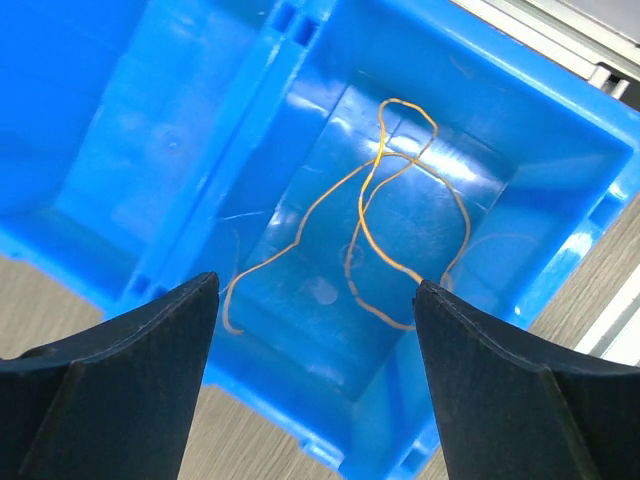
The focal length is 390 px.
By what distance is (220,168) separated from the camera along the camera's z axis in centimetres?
17.1

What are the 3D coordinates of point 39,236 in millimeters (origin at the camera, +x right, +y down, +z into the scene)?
(-192, -2, 264)

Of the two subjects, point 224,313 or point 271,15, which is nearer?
point 271,15

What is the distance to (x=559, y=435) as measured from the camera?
6.2 centimetres

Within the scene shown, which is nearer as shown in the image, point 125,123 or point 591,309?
point 591,309

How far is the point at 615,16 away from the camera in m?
0.265

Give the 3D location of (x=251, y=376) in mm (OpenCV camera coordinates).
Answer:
(-46, 90, 256)

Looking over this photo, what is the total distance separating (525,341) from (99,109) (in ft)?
1.025

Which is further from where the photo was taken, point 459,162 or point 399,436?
point 459,162

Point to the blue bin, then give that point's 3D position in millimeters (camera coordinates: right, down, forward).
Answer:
(120, 150), at (-150, -66, 290)

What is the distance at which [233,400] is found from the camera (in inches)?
12.13

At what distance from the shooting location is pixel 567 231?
15.8 centimetres

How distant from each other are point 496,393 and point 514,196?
18.0cm

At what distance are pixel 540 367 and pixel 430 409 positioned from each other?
122 mm

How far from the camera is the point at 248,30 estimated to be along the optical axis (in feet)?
0.880

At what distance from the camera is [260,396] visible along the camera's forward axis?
246 mm

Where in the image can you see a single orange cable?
[362,218]

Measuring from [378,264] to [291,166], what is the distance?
0.091 m

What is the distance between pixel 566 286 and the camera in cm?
26.6
